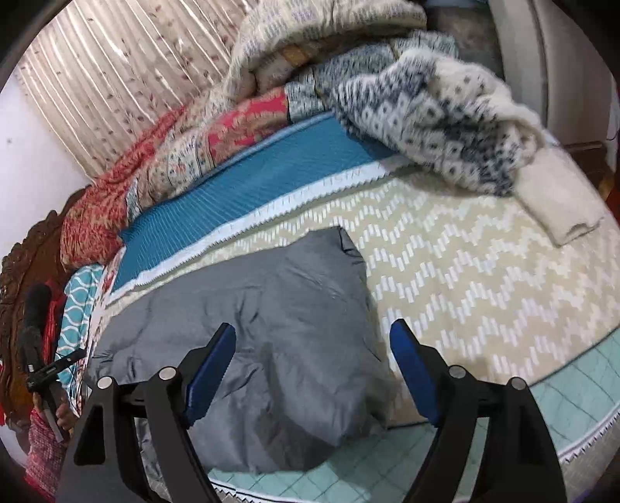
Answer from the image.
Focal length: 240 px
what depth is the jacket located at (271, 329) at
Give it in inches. The depth is 5.9 inches.
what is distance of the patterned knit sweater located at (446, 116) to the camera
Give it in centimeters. About 16.4 centimeters.
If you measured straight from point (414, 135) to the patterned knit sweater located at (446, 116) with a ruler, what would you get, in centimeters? Roughly 4.0 centimeters in a straight line.
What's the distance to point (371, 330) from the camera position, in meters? Point (371, 330) sits about 0.152 meters away.
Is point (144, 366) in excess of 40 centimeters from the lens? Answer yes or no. no
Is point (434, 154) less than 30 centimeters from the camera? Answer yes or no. yes
